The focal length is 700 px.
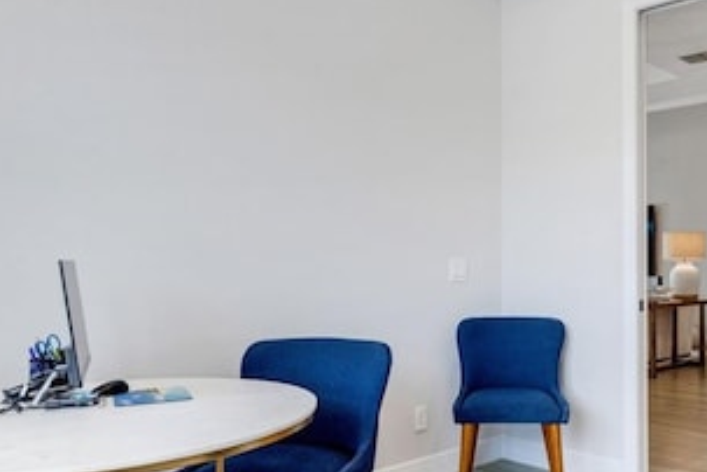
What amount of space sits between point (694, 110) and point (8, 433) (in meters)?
8.15

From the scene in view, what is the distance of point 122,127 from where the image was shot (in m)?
2.70

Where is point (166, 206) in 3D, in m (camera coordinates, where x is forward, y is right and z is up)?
(2.77, -0.65, 0.10)

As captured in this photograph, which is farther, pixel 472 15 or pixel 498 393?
pixel 472 15

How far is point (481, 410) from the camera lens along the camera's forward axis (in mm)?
3062

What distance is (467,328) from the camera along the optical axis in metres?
3.44

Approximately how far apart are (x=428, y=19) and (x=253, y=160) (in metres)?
1.26

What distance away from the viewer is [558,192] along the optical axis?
353 cm

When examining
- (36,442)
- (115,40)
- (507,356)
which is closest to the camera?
(36,442)

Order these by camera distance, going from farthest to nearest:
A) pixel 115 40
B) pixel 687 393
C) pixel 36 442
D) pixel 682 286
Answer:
pixel 682 286
pixel 687 393
pixel 115 40
pixel 36 442

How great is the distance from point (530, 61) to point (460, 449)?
2.07 metres

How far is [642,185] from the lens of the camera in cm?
315

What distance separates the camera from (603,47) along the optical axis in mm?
3316

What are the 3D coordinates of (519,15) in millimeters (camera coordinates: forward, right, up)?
(3787, 927, 1220)

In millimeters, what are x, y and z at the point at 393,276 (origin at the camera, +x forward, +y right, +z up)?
(3416, 211, -201)

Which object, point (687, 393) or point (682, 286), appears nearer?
point (687, 393)

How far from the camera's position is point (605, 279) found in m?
3.27

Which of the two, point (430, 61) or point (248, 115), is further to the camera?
point (430, 61)

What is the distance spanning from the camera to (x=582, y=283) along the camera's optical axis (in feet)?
11.1

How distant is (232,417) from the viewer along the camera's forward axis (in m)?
1.83

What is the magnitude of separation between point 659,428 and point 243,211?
118 inches

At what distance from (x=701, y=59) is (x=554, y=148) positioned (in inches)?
148

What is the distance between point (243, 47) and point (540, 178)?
1.63 meters
